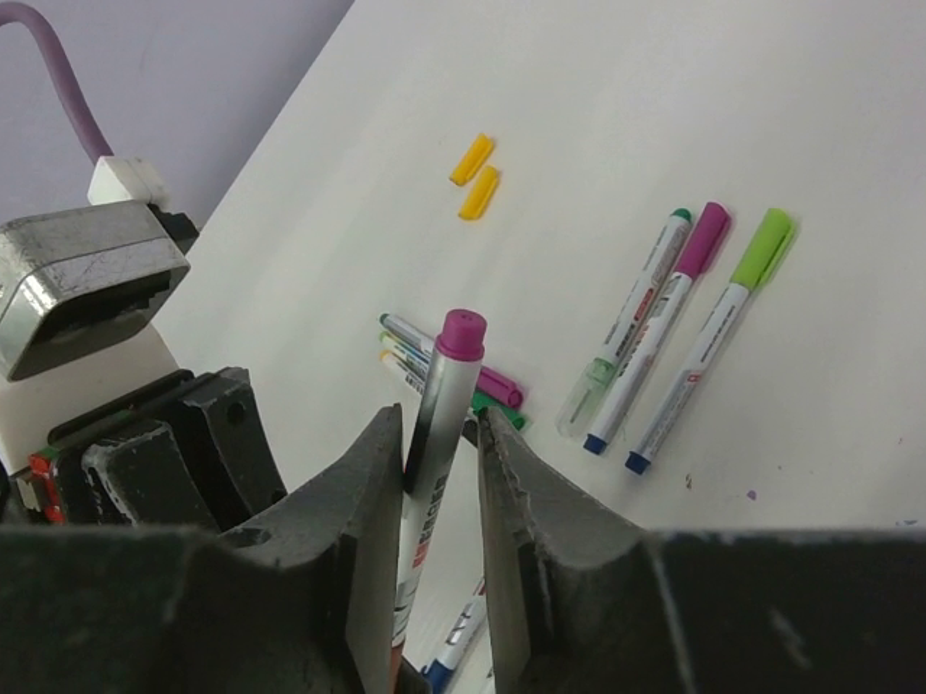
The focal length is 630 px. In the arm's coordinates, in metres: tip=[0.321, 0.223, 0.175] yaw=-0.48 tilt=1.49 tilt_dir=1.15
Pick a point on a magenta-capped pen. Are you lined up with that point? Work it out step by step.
Magenta-capped pen: at (712, 227)
Where the gripper would land if lowered straight down: (671, 564)
Error right in the image ≈ 0.055 m
Error up in the image ≈ 0.153 m
Image right, in the arm's axes = (cos(yaw), sin(yaw)) = (cos(-0.48), sin(-0.48)) = (0.887, -0.462)
Image up, in the arm's axes = (-sin(yaw), cos(yaw)) = (0.462, 0.887)
Move = error right × image right + error up × image up = 0.055 × (0.887, -0.462) + 0.153 × (0.462, 0.887) = (0.119, 0.110) m
New position = tip + move = (0.321, 0.223) + (0.119, 0.110) = (0.440, 0.333) m
Distance to move = √(0.119² + 0.110²) = 0.162 m
Lined up (within 0.02 m)? 0.162 ≥ 0.02, so no
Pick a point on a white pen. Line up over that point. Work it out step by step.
White pen: at (776, 232)
Where the gripper would land if lowered straight down: (671, 564)
Error right in the image ≈ 0.079 m
Error up in the image ≈ 0.136 m
Image right, in the arm's axes = (cos(yaw), sin(yaw)) = (cos(-0.48), sin(-0.48)) = (0.887, -0.462)
Image up, in the arm's axes = (-sin(yaw), cos(yaw)) = (0.462, 0.887)
Move = error right × image right + error up × image up = 0.079 × (0.887, -0.462) + 0.136 × (0.462, 0.887) = (0.133, 0.084) m
New position = tip + move = (0.321, 0.223) + (0.133, 0.084) = (0.454, 0.307) m
Distance to move = √(0.133² + 0.084²) = 0.157 m
Lined up before the move (within 0.02 m)? 0.157 ≥ 0.02, so no
